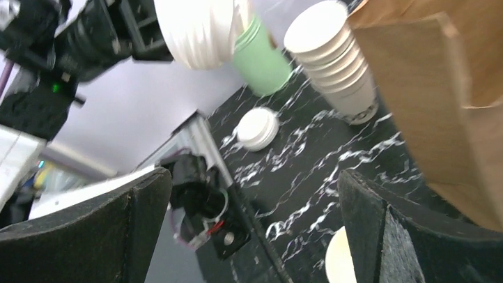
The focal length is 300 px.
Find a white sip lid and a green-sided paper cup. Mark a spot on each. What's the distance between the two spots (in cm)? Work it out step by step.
White sip lid: at (258, 125), depth ≈ 60.9 cm
Green-sided paper cup: at (262, 64), depth ≈ 62.7 cm
Difference in the image plane ≈ 12.7 cm
Depth difference = 62.7 - 60.9 = 1.8 cm
Distance = √(difference in the image plane² + depth difference²) = √(12.7² + 1.8²) = 12.8 cm
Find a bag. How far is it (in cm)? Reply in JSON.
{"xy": [500, 136], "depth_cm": 15.1}
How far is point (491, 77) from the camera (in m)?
0.337
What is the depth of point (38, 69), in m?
0.299
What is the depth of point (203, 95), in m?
0.772
